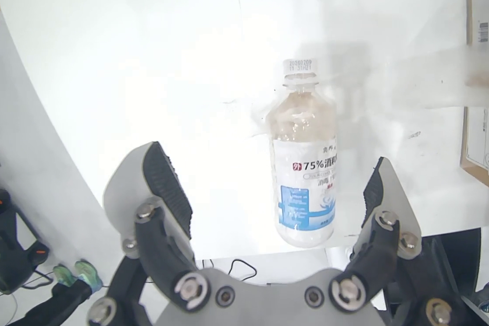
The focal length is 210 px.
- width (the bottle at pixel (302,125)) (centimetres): 5.8
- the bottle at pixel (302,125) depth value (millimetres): 173
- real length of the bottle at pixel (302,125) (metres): 0.177
